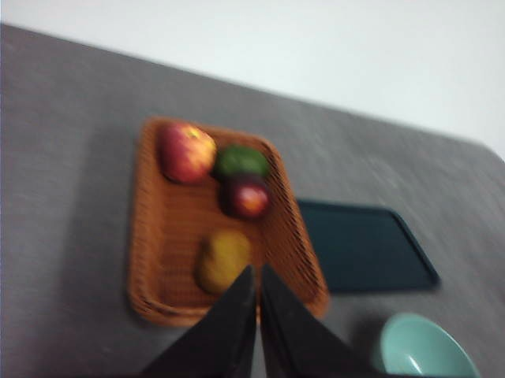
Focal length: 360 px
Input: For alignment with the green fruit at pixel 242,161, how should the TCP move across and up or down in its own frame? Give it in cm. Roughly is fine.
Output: 2 left and 6 down
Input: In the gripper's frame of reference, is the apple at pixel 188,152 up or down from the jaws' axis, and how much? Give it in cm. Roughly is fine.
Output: 4 down
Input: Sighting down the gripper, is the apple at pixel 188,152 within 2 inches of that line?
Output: no
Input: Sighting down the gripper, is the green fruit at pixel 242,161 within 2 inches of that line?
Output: no
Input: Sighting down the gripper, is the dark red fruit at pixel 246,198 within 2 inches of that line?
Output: no
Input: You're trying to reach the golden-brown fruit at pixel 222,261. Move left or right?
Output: left
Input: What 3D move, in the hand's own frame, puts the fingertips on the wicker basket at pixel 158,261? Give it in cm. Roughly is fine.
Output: 11 left, 13 down and 22 forward
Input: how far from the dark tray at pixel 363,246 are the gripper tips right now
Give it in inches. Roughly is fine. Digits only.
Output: 18
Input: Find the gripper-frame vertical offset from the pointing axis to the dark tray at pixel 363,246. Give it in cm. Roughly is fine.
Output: 20 down
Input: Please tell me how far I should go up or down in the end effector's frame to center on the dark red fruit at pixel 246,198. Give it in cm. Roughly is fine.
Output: 9 down
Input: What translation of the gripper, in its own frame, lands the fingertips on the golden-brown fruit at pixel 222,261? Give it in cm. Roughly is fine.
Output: 4 left, 12 down and 21 forward
